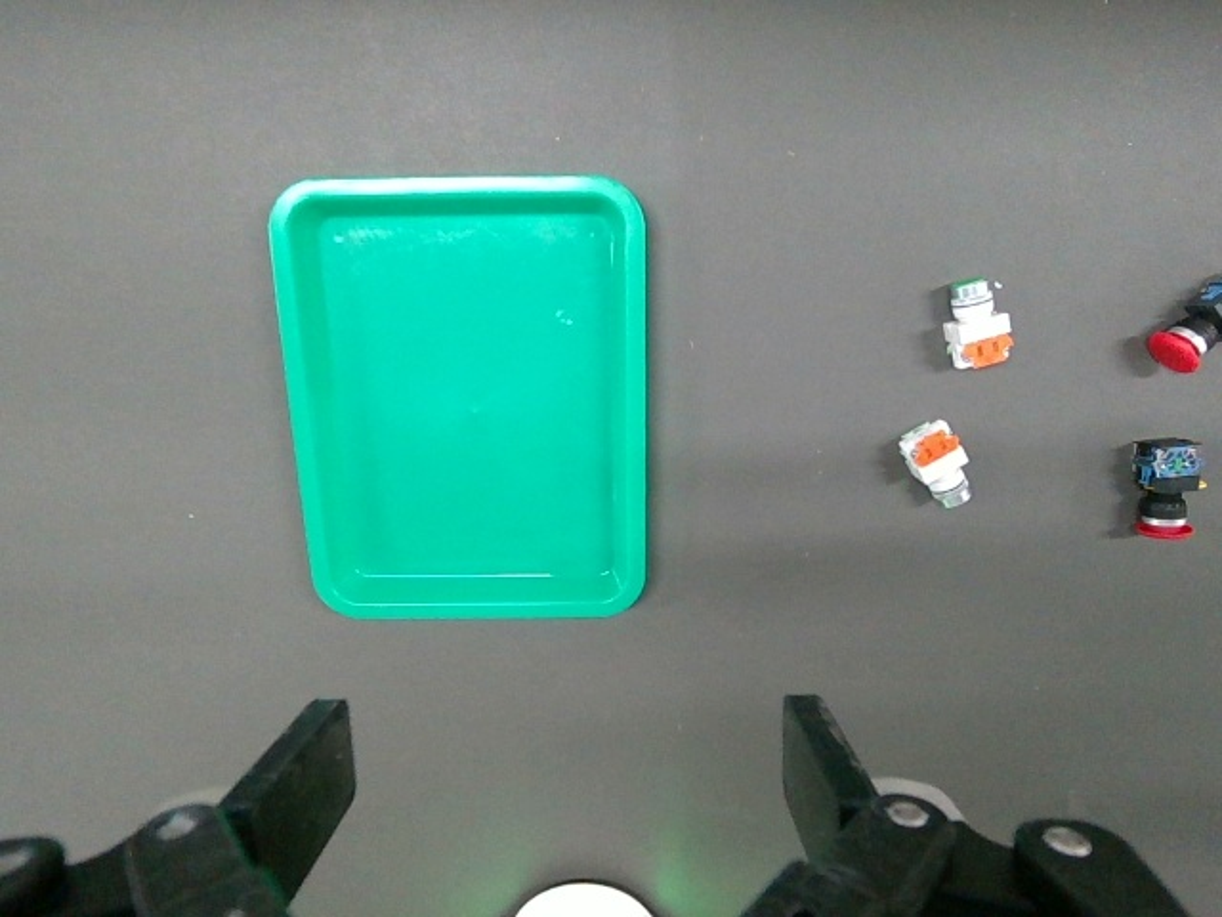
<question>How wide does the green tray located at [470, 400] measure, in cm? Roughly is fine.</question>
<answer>27 centimetres</answer>
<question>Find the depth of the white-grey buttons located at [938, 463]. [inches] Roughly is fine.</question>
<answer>22 inches</answer>
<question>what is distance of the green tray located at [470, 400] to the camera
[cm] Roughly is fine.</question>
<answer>58 centimetres</answer>
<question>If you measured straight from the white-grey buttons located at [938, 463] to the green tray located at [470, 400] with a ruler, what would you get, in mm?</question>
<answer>361 millimetres</answer>
